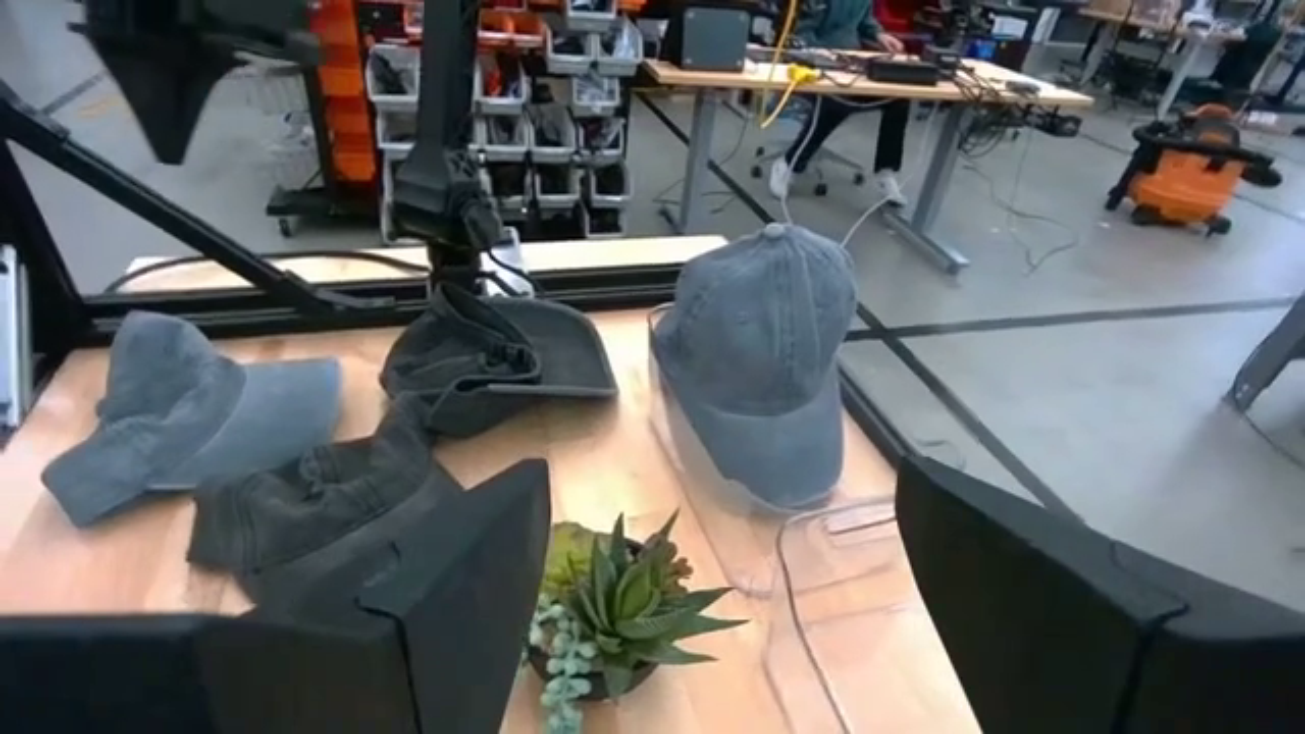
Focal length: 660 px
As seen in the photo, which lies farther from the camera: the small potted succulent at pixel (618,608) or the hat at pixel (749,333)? hat
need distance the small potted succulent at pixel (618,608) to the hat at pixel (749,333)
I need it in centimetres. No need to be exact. 21
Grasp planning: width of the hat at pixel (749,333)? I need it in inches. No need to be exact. 6
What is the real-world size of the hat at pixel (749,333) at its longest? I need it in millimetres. 203
